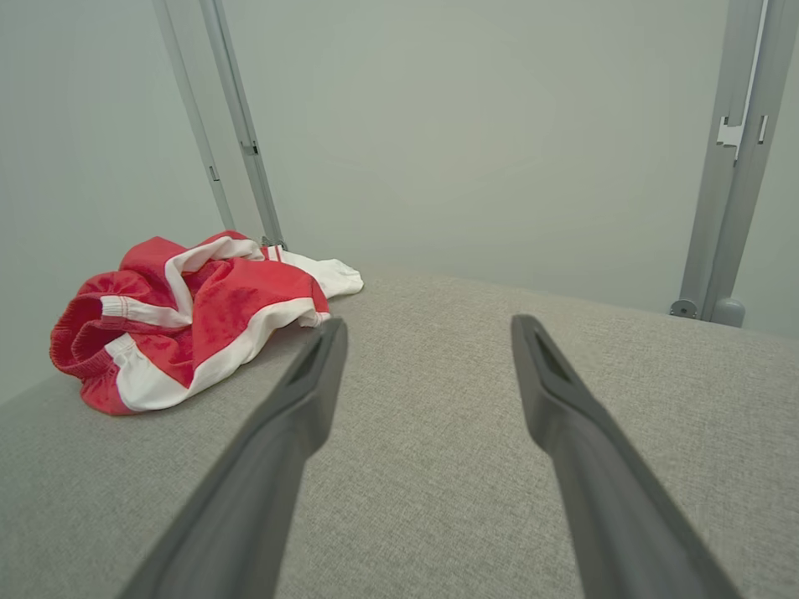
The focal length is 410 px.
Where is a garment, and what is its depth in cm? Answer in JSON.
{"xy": [169, 319], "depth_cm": 37.6}
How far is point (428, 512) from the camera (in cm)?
22.0
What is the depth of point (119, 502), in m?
0.263
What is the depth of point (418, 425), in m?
0.276
